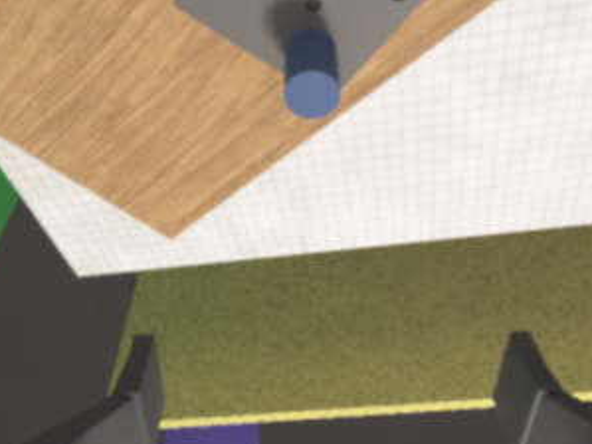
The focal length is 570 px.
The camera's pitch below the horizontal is 43 degrees.
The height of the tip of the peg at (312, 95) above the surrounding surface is 62 mm.
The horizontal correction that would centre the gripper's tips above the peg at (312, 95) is 114 mm.
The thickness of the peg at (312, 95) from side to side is 43 mm.
